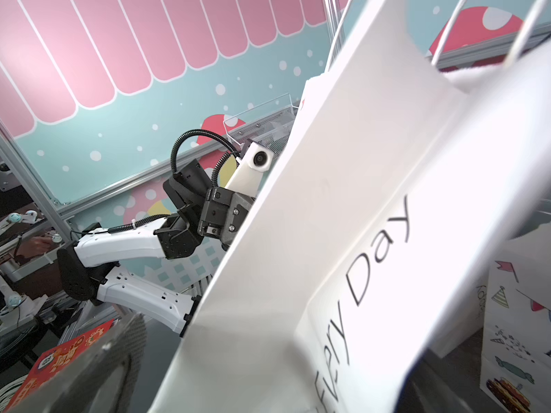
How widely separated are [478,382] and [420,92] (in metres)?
0.547

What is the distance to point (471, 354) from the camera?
1.474ft

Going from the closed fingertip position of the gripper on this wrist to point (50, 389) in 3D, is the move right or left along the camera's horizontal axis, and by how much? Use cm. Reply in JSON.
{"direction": "left", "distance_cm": 4.9}

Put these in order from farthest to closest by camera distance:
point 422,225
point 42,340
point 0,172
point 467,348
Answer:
point 42,340 → point 0,172 → point 467,348 → point 422,225

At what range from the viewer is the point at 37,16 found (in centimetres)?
49.2

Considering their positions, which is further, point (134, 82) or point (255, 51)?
point (255, 51)

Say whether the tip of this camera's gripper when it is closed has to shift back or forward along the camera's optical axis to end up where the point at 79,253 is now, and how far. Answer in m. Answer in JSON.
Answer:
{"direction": "forward", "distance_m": 0.322}

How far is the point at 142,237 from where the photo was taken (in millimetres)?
412

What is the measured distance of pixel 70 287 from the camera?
439 millimetres

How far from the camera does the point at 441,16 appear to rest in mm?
573

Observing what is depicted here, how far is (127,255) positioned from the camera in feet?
1.410

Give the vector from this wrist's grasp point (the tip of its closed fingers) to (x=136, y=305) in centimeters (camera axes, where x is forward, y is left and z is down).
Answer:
(38.5, 29.4, 15.3)

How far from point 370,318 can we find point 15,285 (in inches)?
58.98

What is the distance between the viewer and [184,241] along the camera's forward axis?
1.328ft

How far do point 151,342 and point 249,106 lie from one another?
756mm

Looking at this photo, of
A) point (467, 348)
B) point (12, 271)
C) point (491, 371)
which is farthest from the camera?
point (12, 271)

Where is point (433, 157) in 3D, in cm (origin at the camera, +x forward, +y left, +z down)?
(6.5, -4.2, -1.2)

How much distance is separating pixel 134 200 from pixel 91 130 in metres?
0.213

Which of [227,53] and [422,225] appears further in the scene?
[227,53]

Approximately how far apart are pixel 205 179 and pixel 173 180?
0.201 feet

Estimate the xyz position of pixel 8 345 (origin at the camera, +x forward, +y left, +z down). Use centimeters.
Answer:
(106.7, 134.8, 65.7)

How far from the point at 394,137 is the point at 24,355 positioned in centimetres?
186.0

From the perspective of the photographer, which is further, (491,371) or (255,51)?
(255,51)

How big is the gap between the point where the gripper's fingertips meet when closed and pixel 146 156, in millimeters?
718

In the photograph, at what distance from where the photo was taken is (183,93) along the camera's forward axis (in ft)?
2.201

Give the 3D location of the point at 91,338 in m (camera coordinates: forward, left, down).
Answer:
(0.702, 0.593, 0.395)

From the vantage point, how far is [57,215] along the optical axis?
59.5 cm
